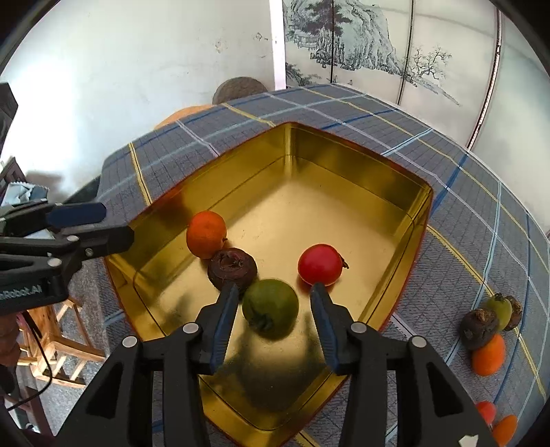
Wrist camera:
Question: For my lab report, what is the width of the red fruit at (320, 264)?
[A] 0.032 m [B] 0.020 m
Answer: A

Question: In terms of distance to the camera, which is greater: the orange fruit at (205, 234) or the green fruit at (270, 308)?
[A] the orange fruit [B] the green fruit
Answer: A

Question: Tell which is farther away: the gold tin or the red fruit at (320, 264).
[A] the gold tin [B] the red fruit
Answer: A

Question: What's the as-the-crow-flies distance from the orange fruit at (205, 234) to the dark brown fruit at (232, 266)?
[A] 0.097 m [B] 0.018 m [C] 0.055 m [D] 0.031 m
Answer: D

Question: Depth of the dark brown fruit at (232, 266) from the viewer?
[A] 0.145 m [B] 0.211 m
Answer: A

